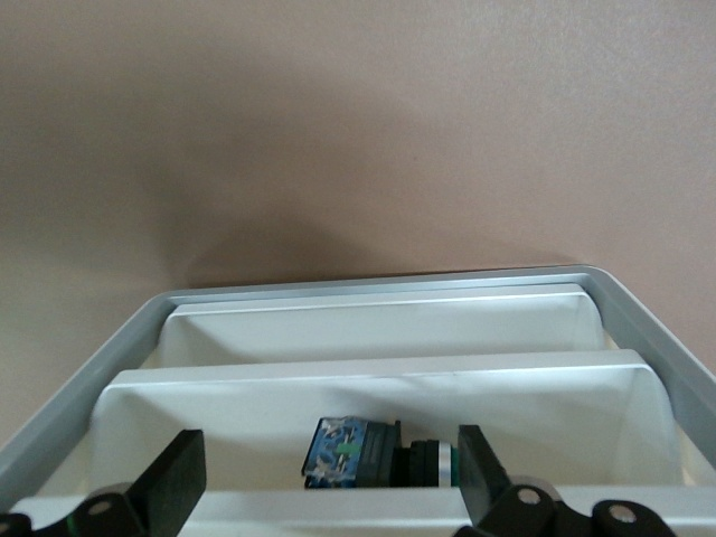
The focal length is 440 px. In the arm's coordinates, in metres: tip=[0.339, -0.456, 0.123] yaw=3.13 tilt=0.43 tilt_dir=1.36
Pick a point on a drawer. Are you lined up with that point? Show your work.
Drawer: at (369, 380)
Where the gripper would land: (334, 437)
Error right in the picture ≈ 0.011 m
Error up in the picture ≈ -0.005 m (measured in the arm's xy plane; from this camera angle, the point appears above the landing spot)
Picture right, in the arm's axes = (cos(yaw), sin(yaw)) = (cos(3.13), sin(3.13)) = (-1.000, 0.012)
Picture up, in the arm's axes = (-sin(yaw), cos(yaw)) = (-0.012, -1.000)
Move = error right × picture right + error up × picture up = 0.011 × (-1.000, 0.012) + (-0.005) × (-0.012, -1.000) = (-0.011, 0.005) m
Goal = tip + move = (0.339, -0.456) + (-0.011, 0.005) = (0.328, -0.451) m
Distance to move = √((-0.011)² + 0.005²) = 0.012 m
Lined up (within 0.02 m)? 0.012 < 0.02, so yes
